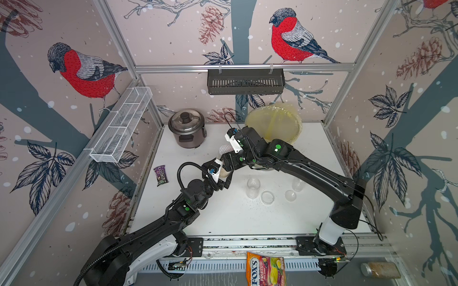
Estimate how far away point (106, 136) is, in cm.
70.8
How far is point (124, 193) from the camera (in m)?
0.892
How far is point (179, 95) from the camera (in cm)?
111.1
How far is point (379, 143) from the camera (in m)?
0.780
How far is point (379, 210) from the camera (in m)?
0.808
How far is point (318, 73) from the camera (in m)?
0.999
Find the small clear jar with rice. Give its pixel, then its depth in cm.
(253, 183), 84.8 cm
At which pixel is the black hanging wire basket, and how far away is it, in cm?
(255, 81), 108.4 cm
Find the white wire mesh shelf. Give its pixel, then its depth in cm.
(109, 148), 71.1 cm
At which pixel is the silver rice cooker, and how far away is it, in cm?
(187, 126), 99.4 cm
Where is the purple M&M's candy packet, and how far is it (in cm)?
(161, 178), 95.0 cm
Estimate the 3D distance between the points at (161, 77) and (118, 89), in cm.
24.1
